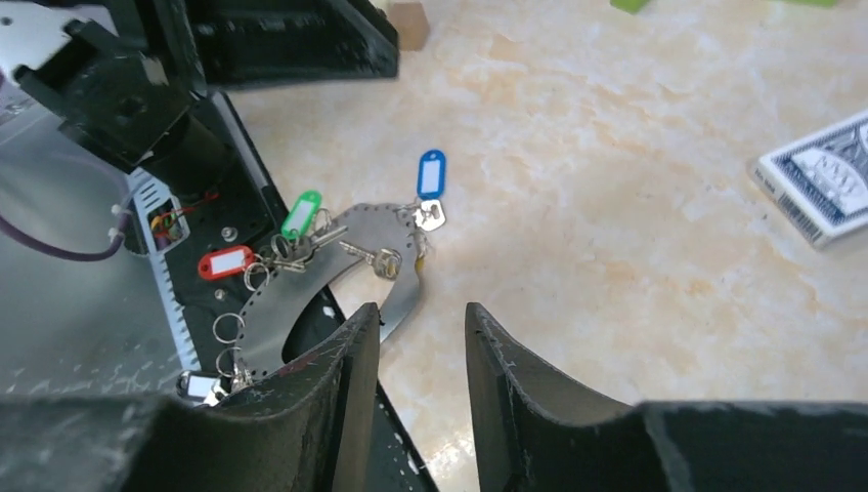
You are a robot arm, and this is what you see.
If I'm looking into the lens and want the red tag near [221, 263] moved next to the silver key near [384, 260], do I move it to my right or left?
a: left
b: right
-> a: left
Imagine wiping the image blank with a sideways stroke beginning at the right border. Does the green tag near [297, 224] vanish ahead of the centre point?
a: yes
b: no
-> b: no
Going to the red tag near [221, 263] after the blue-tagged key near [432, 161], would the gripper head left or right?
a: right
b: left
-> b: left
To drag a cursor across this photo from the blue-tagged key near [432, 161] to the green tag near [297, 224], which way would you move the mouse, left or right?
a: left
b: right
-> a: left
